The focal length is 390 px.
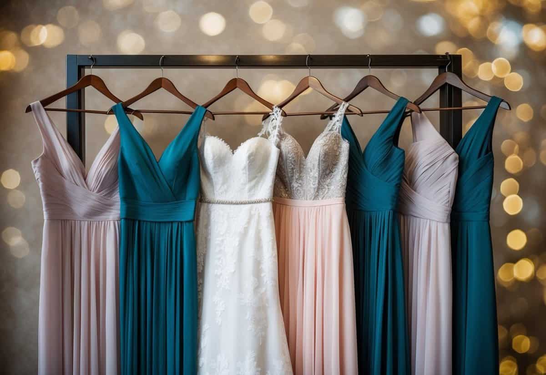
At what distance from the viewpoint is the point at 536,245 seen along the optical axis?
212cm

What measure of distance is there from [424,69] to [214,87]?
1118 mm

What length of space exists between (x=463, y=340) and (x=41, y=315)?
1.59 m

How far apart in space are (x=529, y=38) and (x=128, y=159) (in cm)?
217

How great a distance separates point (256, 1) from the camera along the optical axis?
2074 millimetres

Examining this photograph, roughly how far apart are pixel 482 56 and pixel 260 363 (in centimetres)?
193

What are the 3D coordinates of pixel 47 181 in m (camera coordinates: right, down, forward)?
(-0.83, -0.02, 1.43)

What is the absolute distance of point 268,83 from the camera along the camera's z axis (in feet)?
6.75

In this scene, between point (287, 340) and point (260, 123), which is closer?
point (287, 340)

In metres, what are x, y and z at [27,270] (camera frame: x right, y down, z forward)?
(-1.26, 0.43, 2.02)

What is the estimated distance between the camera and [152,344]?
4.67ft

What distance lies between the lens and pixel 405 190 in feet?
5.14

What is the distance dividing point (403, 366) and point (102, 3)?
2.22 meters

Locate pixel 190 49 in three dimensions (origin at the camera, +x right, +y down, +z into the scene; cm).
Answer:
(-43, -72, 206)

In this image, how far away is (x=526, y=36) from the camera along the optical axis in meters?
2.13

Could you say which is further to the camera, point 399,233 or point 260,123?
point 260,123

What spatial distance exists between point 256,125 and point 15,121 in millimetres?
1236

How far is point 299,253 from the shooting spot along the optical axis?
4.97 ft

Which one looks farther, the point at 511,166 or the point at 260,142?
the point at 511,166

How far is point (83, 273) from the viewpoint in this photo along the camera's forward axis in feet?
4.79

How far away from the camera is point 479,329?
1470mm
